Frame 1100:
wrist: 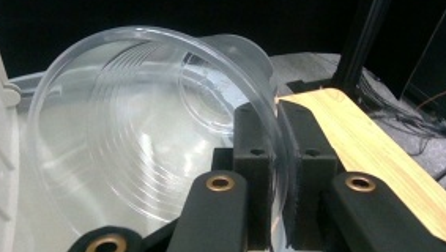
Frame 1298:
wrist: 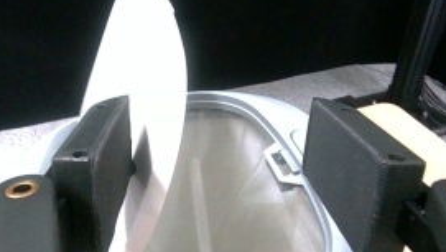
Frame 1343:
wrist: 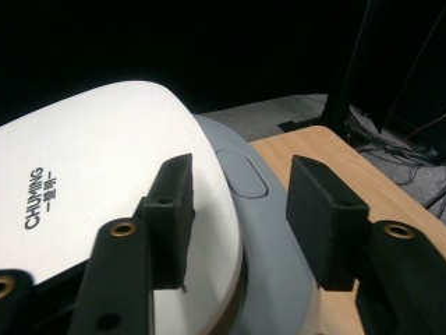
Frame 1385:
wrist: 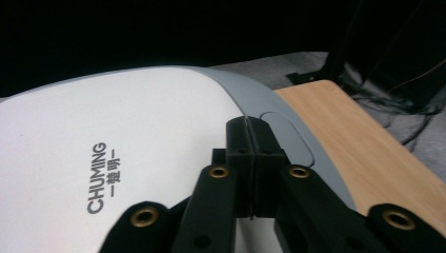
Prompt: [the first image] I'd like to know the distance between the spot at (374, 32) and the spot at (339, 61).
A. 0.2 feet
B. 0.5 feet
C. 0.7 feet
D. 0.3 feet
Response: C

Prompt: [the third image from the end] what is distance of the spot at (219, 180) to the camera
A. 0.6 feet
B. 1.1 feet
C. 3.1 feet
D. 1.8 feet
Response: B

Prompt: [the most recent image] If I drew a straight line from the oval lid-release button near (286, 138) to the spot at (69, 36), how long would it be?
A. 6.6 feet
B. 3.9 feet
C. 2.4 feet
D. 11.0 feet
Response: B

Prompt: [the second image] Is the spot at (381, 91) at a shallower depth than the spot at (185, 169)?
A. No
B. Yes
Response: A

